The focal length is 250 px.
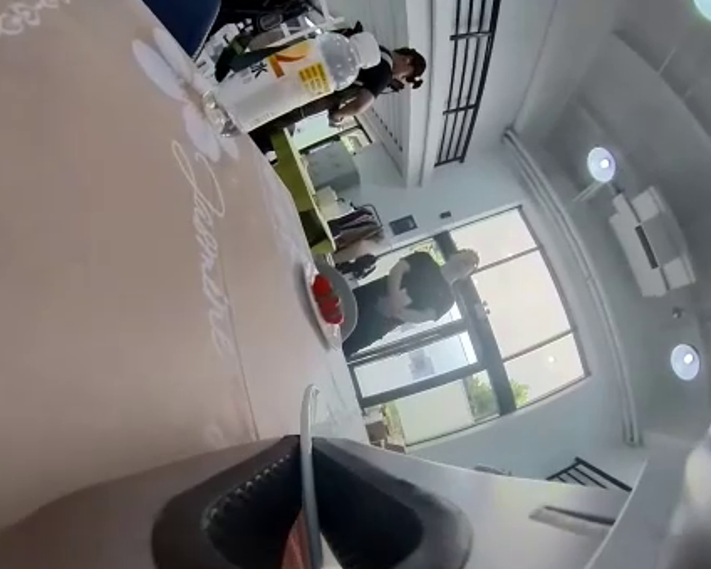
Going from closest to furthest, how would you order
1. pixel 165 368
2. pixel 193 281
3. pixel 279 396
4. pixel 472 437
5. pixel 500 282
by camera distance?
1. pixel 165 368
2. pixel 193 281
3. pixel 279 396
4. pixel 472 437
5. pixel 500 282

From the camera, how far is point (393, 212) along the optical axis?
4634mm

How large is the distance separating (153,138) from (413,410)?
449.9 cm

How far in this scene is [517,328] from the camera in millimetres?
4022

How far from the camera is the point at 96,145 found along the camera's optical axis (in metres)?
0.072

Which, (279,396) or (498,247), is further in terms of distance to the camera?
(498,247)

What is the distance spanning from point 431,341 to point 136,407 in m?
4.402

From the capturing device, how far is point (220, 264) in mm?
152

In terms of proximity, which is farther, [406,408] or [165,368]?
[406,408]

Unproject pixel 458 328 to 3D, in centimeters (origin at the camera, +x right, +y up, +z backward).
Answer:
(172.4, -69.2, -414.1)

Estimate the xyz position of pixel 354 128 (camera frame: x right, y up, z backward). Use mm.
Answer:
(72, 3245, -4983)

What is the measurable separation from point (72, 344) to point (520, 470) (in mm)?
5239

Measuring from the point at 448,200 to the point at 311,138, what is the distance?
9.194ft

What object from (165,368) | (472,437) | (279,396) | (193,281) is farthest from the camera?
(472,437)

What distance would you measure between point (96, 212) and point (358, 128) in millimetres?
5921

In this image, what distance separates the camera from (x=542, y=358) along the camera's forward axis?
3.833m

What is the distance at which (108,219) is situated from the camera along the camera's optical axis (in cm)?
7.3

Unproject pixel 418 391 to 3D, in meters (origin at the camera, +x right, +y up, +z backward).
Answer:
(1.076, -1.731, -3.960)

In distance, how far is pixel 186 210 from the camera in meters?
0.134

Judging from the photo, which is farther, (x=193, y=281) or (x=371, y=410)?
(x=371, y=410)

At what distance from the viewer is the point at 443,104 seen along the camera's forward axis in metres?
3.197

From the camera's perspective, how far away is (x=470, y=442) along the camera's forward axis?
3.548 metres

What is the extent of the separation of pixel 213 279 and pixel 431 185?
5.143 metres
